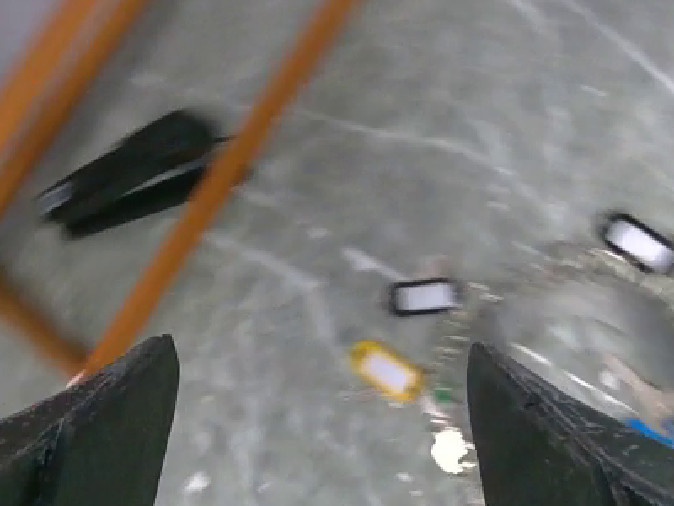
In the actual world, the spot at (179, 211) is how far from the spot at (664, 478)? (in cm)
43 centimetres
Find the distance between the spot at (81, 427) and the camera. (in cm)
9 centimetres
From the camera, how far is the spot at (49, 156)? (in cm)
52 centimetres
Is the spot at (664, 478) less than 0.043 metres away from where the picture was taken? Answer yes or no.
no
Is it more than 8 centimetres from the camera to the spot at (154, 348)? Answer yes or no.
yes
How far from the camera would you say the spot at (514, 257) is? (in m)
0.40 metres
